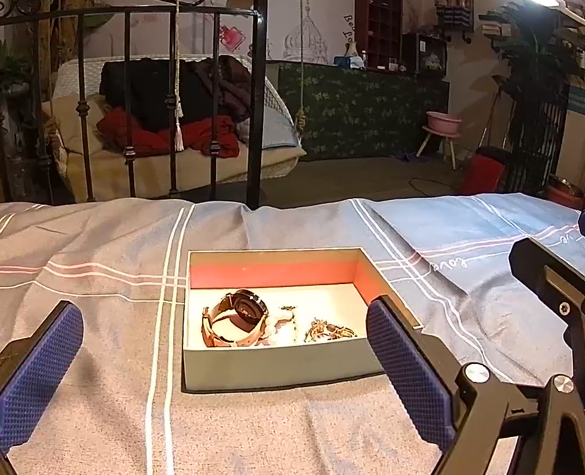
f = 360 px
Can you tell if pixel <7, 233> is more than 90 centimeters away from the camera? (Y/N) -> N
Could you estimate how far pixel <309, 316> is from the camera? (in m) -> Maybe 0.368 meters.
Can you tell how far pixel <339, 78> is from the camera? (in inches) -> About 96.9 inches.
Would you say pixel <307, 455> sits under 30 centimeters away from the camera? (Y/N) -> Y
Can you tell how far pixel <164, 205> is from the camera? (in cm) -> It's 53.5 centimeters away.
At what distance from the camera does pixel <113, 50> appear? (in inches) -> Estimated at 77.7 inches.
